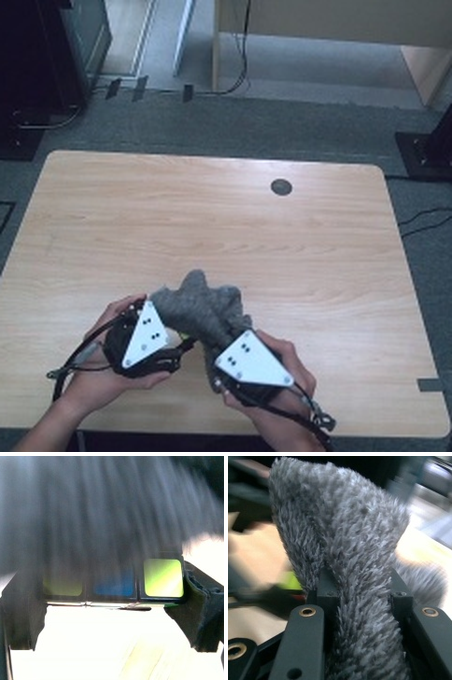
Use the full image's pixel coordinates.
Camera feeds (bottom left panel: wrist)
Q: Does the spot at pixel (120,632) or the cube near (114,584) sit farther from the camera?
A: spot at pixel (120,632)
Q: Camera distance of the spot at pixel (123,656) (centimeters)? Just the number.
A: 18.0
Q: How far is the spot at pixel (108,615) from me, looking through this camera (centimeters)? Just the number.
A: 20.8
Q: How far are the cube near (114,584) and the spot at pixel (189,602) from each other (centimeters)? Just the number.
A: 3.1
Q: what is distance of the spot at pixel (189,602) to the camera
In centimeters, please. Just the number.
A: 8.5
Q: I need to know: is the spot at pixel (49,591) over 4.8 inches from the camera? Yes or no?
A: no
